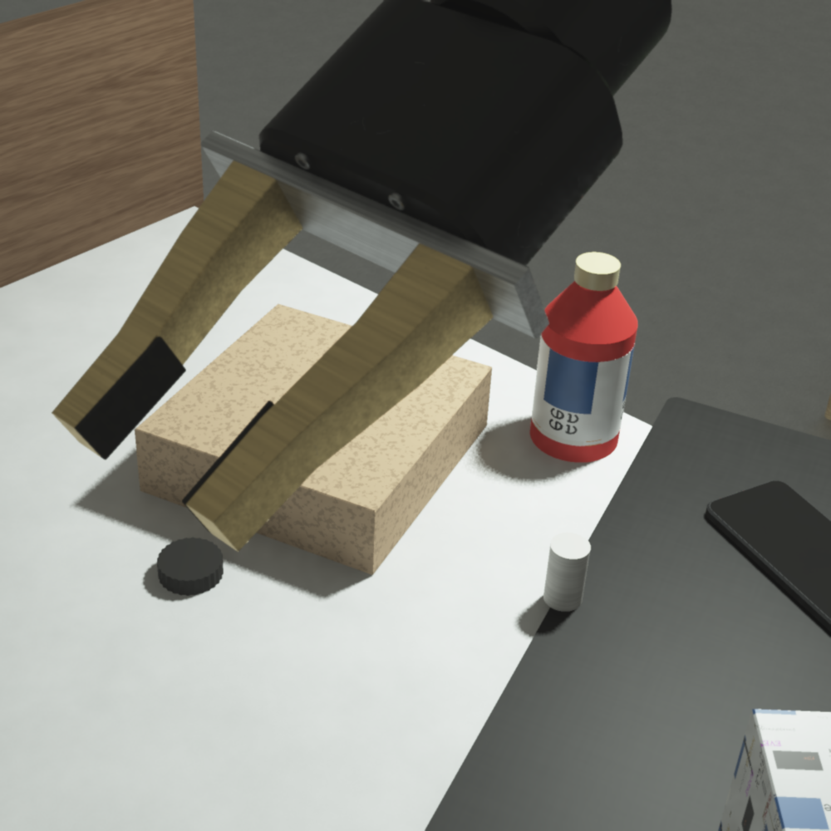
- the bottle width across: 6.5 centimeters
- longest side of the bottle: 15.2 centimeters
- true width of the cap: 4.1 centimeters
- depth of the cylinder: 81.3 centimeters
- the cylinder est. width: 2.4 centimeters
